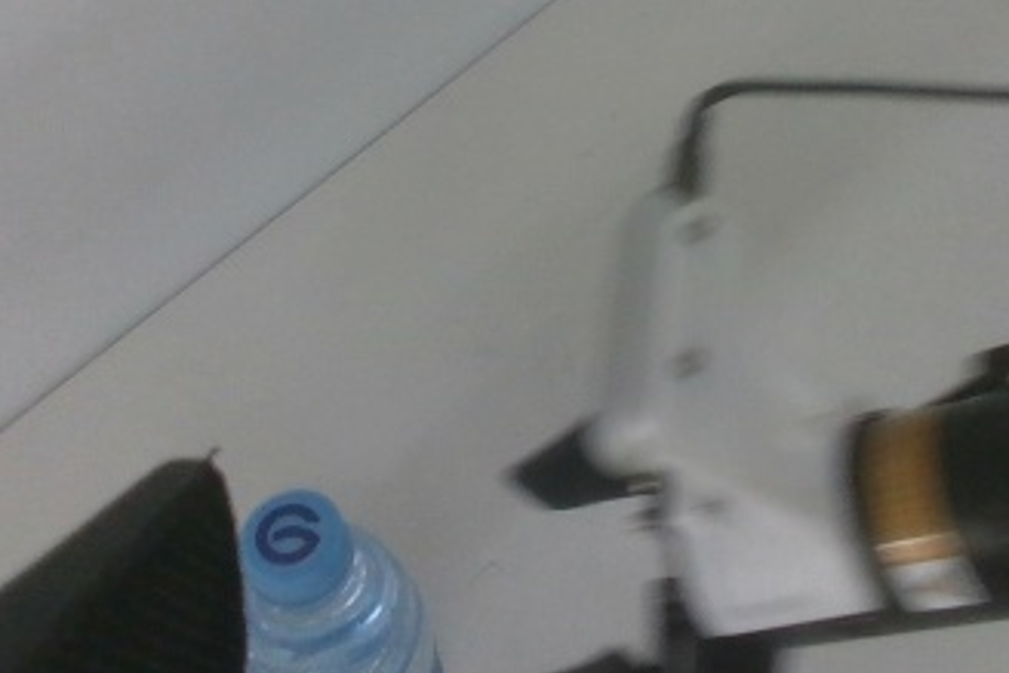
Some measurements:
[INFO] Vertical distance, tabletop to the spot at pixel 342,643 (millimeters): 130
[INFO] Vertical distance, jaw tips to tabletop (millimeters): 446
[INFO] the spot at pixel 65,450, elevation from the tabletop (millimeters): 0
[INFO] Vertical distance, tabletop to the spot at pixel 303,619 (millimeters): 153
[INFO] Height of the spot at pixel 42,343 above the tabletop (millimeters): 35
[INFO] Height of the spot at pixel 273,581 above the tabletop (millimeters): 170
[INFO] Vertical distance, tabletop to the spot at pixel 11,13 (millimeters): 198
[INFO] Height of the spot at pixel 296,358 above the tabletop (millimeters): 0
